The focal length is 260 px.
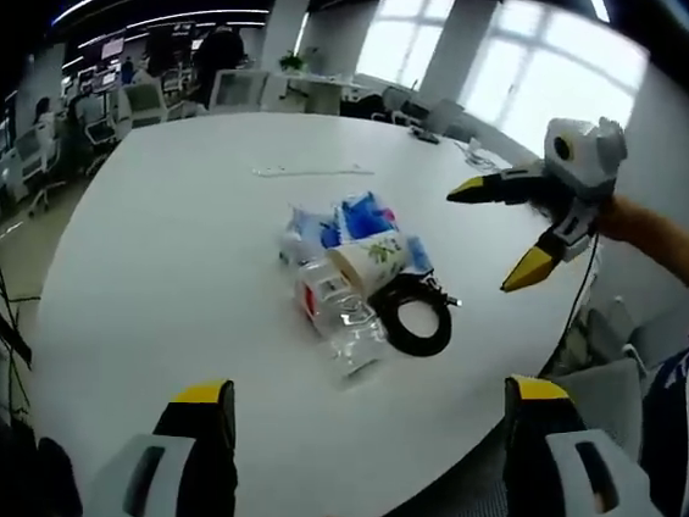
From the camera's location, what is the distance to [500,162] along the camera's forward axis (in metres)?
1.451

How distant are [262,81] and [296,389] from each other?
6.777ft

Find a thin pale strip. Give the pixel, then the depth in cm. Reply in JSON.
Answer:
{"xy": [314, 168], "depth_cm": 58.0}

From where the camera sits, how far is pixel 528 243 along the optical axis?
0.607m

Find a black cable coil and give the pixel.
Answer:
(418, 318)

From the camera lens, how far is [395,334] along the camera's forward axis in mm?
290

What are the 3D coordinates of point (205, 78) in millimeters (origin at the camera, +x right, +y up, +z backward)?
(-1349, 1723, -1743)

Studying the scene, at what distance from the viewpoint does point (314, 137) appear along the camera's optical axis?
764 millimetres

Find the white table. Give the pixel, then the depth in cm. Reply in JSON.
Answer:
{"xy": [153, 229], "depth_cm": 33.0}

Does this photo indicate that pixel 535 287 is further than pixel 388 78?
No

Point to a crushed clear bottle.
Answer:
[339,318]

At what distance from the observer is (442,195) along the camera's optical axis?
649 mm

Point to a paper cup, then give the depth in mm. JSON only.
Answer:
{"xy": [370, 261], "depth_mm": 273}

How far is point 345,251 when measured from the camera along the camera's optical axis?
0.903ft

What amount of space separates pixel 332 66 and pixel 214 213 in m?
5.317

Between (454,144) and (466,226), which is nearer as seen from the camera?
(466,226)

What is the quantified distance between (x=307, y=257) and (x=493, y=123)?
276.0 centimetres

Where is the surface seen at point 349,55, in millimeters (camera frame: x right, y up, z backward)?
(13, 3764, -3684)

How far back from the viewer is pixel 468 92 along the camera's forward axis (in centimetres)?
219.3

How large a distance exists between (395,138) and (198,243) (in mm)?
920

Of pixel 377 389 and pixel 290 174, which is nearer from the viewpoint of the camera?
pixel 377 389

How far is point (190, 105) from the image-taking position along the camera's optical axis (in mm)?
1812
